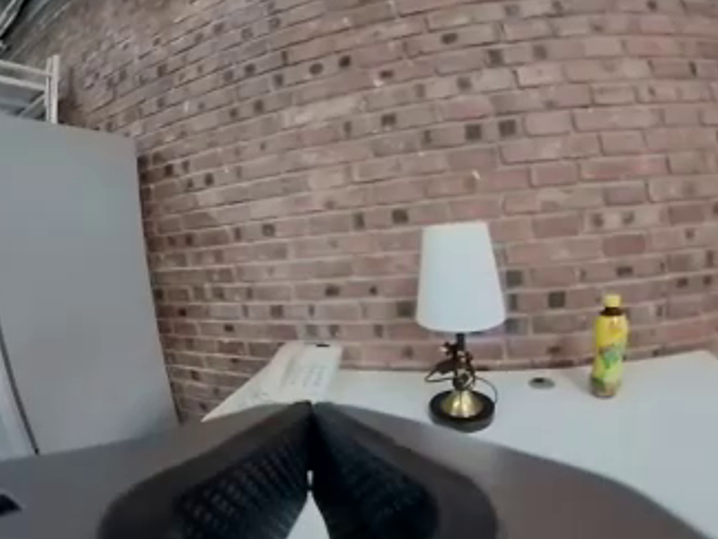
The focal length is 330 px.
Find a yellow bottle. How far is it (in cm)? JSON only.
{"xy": [610, 328], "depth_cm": 50.5}
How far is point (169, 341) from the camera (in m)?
1.097
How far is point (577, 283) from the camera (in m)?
0.671
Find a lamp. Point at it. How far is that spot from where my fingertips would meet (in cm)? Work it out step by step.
Where the fingertips would meet: pixel (299, 392), depth: about 10.7 cm
Lamp: pixel (458, 290), depth: about 52.0 cm
Forward = object depth - fingertip depth = 52.0 - 10.7 = 41.3 cm
Right of the fingertips: about 23.4 cm
Down from the fingertips: about 3.7 cm
Total distance = sqrt(forward^2 + right^2 + down^2) = sqrt(41.3^2 + 23.4^2 + 3.7^2) = 47.6 cm
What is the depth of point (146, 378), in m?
0.948
